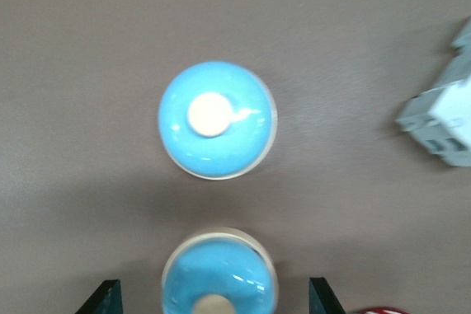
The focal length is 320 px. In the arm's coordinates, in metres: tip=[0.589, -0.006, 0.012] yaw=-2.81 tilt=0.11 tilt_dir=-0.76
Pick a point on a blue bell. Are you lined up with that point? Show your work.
Blue bell: pixel (218, 292)
Where the gripper would land: (215, 284)
Offset right in the picture: about 0.003 m
Offset up in the picture: about 0.001 m
Picture right, in the arm's axes = (cos(yaw), sin(yaw)) = (cos(-2.81), sin(-2.81)) = (-0.946, -0.326)
Picture up, in the arm's axes = (-sin(yaw), cos(yaw)) = (0.326, -0.946)
Move = offset right * picture right + offset up * picture up = 0.003 * (-0.946, -0.326) + 0.001 * (0.326, -0.946) = (-0.003, -0.002) m
New position = tip + move = (0.589, -0.006) + (-0.003, -0.002) = (0.586, -0.008) m
Length of the move = sqrt((-0.003)^2 + (-0.002)^2) = 0.004 m
Lined up (within 0.02 m)? 0.004 < 0.02, so yes
